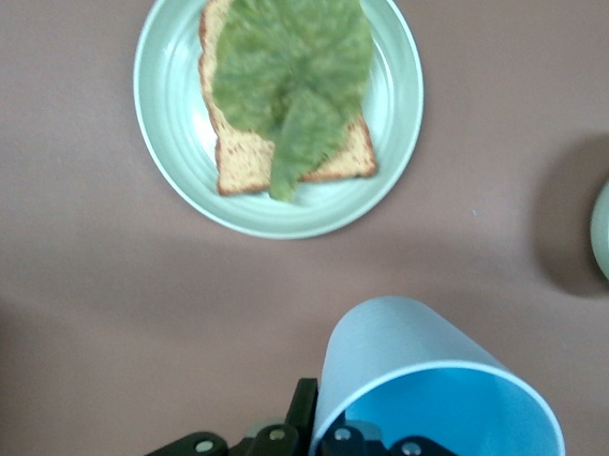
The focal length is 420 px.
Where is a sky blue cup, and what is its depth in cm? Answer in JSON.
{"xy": [491, 423], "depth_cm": 17.1}
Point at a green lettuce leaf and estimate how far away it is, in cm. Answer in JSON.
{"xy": [294, 58], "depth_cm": 27.8}
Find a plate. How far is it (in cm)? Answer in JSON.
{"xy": [177, 131], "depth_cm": 30.0}
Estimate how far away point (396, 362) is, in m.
0.129
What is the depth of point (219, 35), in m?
0.275
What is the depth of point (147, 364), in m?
0.336
